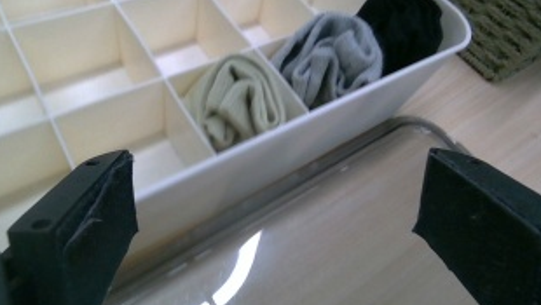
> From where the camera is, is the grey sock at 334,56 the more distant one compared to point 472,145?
No.
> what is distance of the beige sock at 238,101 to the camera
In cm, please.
16.6cm, roughly.
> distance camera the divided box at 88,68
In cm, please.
Roughly 23.4cm.
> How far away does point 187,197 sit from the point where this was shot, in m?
Roughly 0.156m.
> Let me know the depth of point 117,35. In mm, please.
That's 227mm.
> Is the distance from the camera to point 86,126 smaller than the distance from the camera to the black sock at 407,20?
Yes.
